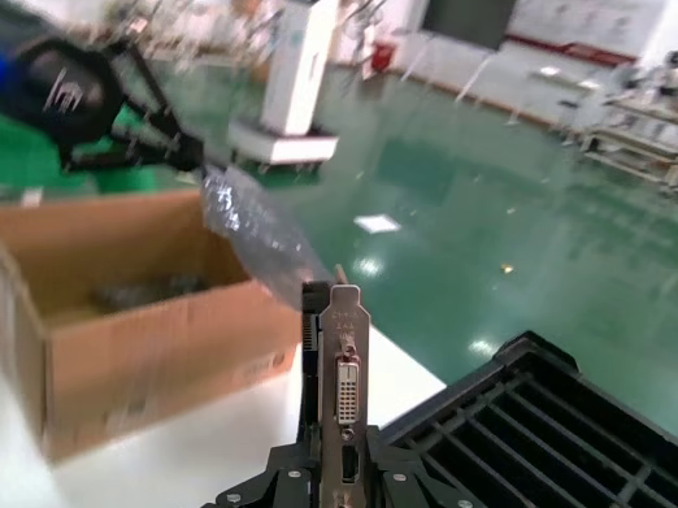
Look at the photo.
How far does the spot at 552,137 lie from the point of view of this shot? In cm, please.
693.8
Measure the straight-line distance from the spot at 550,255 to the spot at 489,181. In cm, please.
131.7
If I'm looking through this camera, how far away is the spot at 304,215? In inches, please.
116.8
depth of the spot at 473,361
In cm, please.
209.6
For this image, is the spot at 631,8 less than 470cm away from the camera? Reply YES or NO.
NO
